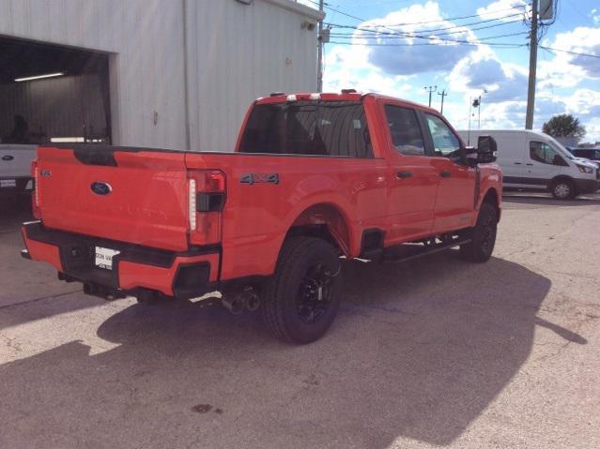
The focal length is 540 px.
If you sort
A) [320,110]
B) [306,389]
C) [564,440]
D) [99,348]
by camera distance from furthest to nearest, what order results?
[320,110], [99,348], [306,389], [564,440]

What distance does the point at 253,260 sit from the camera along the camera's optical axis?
143 inches

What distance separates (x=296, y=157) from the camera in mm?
3891

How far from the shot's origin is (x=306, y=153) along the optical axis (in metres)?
5.45

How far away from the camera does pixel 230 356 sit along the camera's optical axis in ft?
13.2

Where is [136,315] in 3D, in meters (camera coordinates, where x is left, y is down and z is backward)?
(1.49, 0.83, -4.91)

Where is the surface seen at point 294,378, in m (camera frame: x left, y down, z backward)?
(0.04, 1.05, -3.67)

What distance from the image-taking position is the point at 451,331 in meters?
4.66

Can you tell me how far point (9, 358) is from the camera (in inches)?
154

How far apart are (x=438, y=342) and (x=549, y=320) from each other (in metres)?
1.40

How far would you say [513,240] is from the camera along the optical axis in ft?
31.5

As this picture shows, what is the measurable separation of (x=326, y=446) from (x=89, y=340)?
2333 mm

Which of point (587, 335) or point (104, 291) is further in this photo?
point (587, 335)

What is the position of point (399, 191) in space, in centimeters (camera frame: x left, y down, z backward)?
(-96, -32, -517)

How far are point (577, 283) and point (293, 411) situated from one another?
4779 mm

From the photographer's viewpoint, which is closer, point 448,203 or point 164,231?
point 164,231

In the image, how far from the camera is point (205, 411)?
3.20m

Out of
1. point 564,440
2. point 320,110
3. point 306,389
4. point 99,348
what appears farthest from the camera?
point 320,110

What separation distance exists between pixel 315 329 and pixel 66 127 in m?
12.4

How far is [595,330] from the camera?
4.84m

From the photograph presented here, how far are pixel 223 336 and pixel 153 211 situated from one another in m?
1.44

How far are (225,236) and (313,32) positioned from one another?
38.5 feet

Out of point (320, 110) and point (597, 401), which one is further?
point (320, 110)
